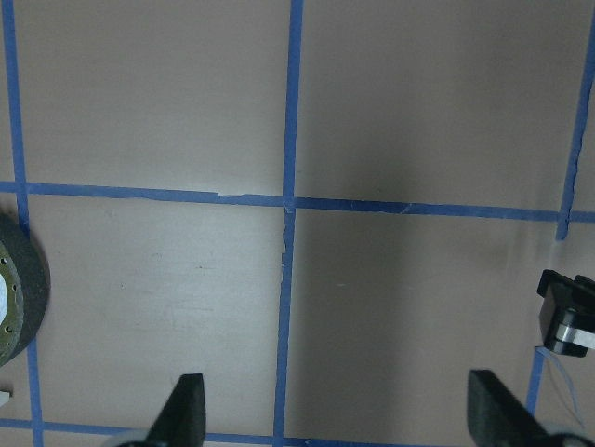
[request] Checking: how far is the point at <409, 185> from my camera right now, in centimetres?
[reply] 37.7 cm
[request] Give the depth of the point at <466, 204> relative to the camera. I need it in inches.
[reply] 14.9 in
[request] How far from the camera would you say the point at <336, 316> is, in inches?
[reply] 15.8 in
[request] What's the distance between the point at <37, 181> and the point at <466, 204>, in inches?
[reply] 15.0 in
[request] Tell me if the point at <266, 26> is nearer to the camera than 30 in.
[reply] Yes
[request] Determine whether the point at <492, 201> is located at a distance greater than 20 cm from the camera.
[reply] Yes
